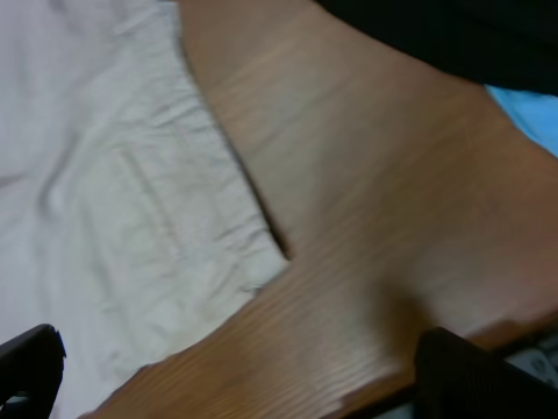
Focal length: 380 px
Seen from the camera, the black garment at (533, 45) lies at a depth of 30.6 cm.
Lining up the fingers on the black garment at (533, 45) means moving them 24.0 cm to the right and 6.5 cm up.
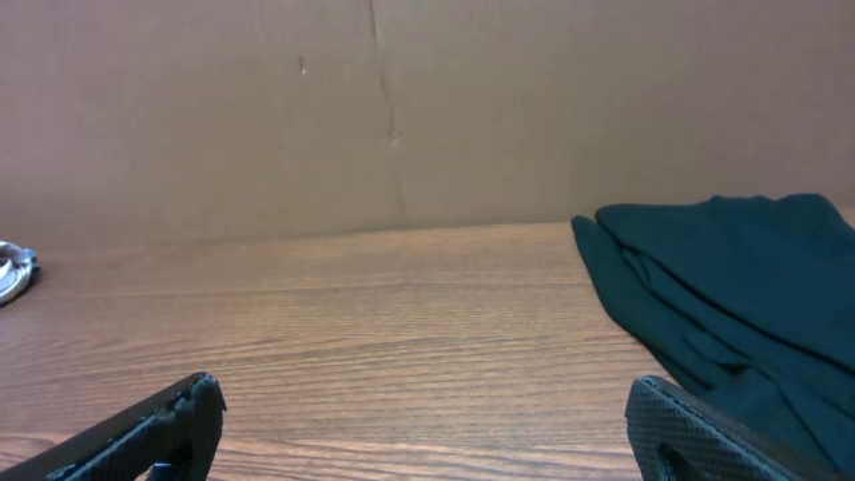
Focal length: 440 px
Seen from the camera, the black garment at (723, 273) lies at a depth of 41.6 cm.
